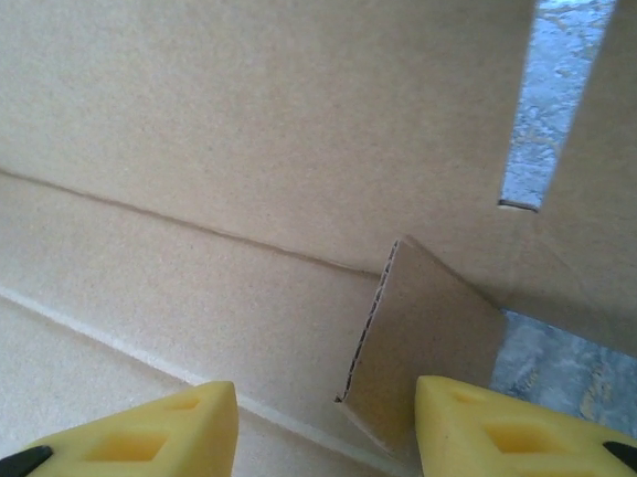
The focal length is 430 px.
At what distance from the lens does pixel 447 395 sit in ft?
0.263

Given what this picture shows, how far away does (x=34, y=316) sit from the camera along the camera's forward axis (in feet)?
0.543

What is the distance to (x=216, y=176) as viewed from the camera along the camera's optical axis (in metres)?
0.117

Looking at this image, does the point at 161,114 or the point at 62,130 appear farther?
the point at 62,130

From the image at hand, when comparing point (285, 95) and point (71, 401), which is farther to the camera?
point (71, 401)

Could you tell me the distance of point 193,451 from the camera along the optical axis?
0.221ft

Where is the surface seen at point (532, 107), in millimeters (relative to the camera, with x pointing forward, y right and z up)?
(141, 71, 43)

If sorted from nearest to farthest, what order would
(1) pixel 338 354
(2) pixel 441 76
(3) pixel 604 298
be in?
(2) pixel 441 76 → (3) pixel 604 298 → (1) pixel 338 354

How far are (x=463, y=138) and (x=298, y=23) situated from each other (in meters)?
0.031

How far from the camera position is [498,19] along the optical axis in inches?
2.01

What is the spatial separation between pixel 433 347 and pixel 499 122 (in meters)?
0.058

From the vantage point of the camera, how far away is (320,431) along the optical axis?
11.7cm

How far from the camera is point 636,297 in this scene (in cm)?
8.7

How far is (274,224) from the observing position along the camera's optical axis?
0.426 ft

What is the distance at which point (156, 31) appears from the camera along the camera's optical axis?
77mm

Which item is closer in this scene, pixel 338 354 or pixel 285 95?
pixel 285 95

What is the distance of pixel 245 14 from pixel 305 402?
0.098m

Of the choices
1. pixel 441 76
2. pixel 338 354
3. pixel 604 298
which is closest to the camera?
pixel 441 76

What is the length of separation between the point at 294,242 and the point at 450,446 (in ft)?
0.256

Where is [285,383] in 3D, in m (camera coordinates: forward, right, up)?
(0.126, -0.010, -0.042)

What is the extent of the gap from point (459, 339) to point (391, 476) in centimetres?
3.9

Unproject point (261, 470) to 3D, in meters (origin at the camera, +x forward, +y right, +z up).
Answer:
(0.118, -0.016, -0.064)

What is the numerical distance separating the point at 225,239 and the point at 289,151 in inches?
2.69
